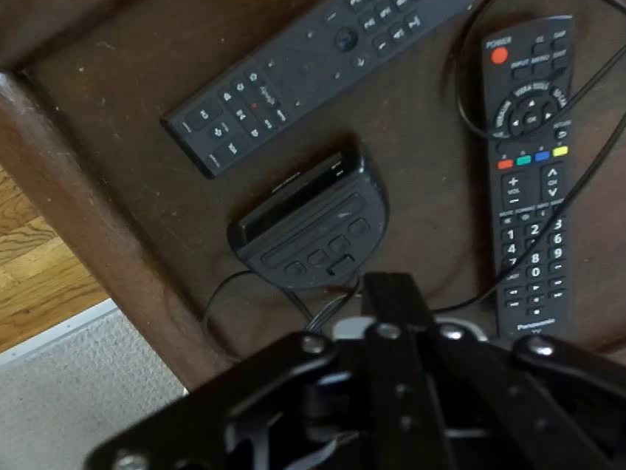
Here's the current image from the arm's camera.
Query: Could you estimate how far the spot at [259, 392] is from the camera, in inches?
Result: 4
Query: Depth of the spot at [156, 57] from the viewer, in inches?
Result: 12
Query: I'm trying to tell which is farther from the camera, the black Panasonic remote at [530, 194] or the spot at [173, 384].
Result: spot at [173, 384]
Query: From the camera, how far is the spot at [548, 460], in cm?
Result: 8
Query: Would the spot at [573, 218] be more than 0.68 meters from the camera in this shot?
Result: No
